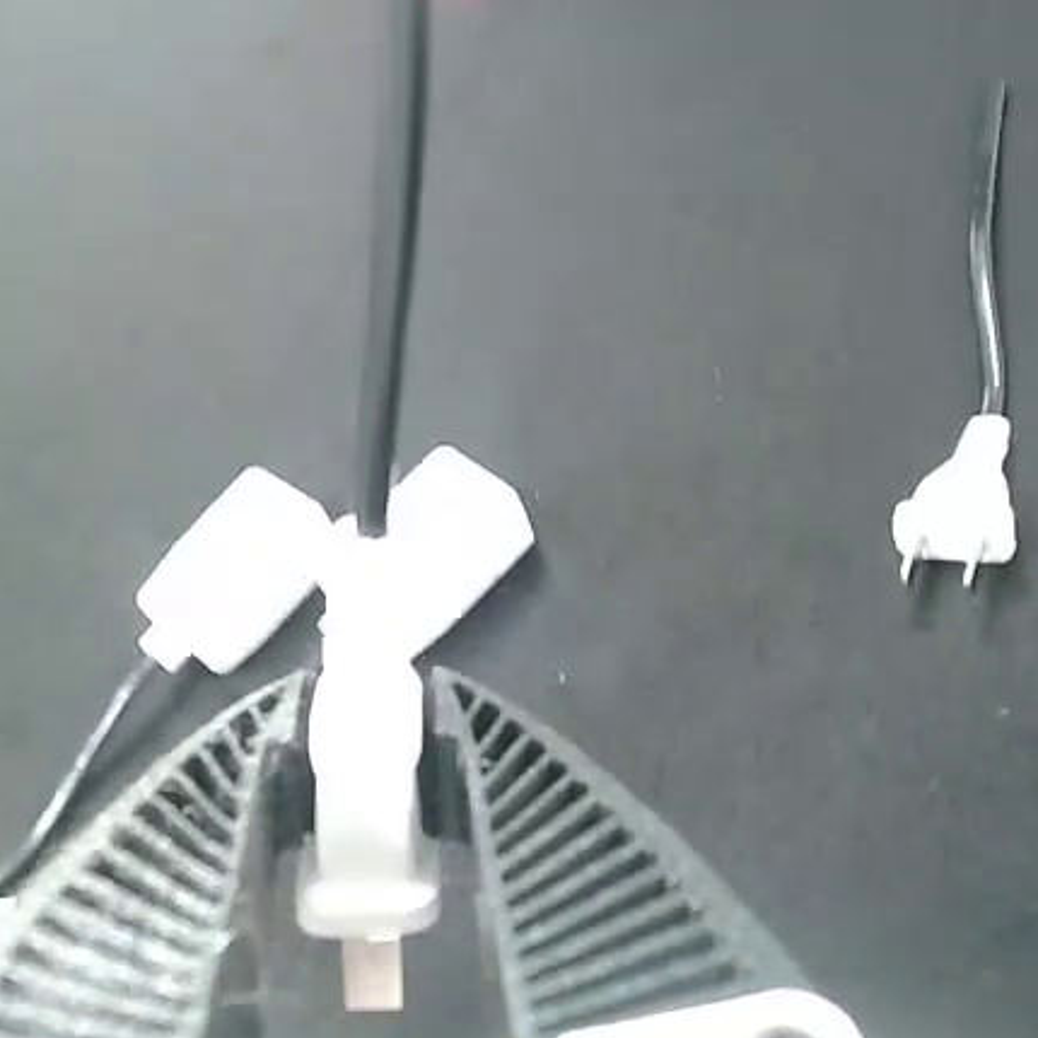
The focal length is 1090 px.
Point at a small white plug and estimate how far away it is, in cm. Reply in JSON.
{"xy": [957, 517], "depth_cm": 23.8}
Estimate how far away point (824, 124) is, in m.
0.329
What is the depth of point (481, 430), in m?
0.307
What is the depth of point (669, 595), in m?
0.261
